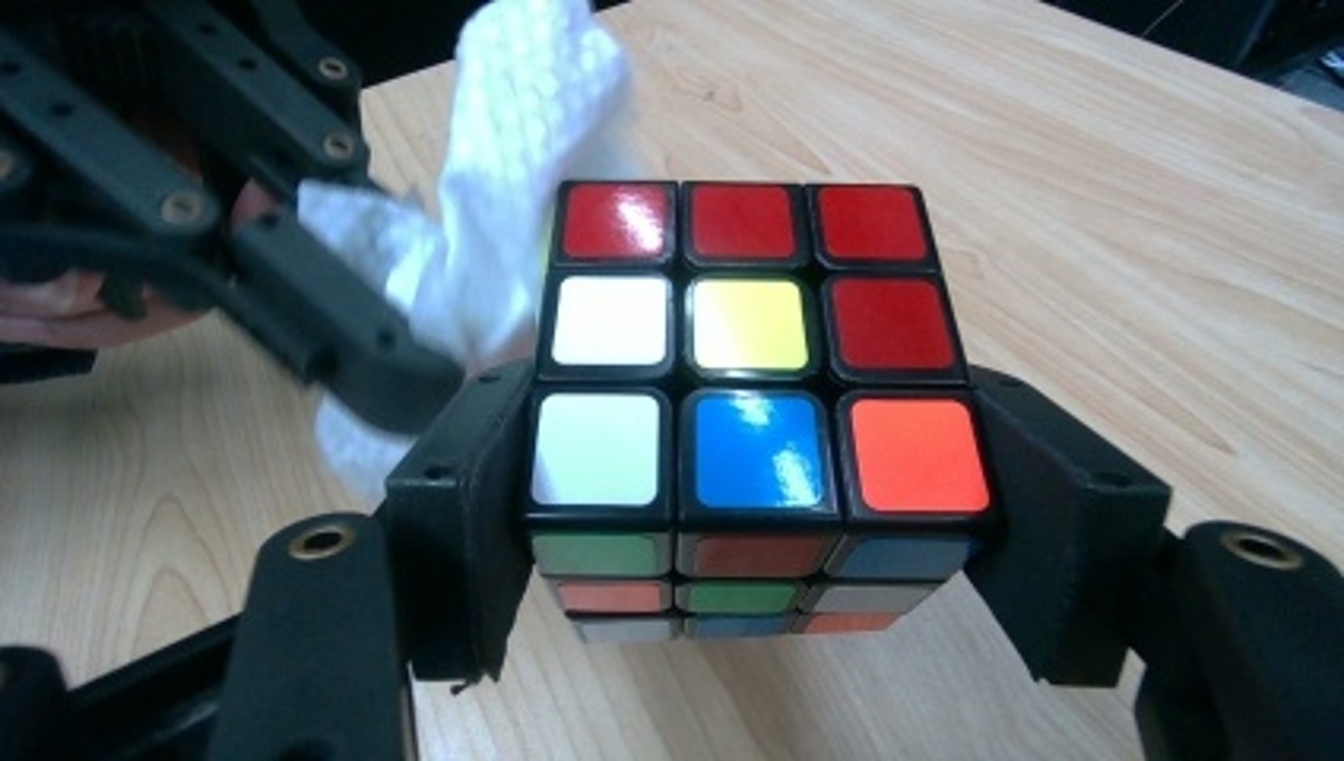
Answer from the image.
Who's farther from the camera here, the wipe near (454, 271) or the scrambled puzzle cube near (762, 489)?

The wipe

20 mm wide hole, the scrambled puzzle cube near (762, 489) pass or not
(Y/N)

N

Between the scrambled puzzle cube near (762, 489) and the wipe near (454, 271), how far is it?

Approx. 6.1 cm

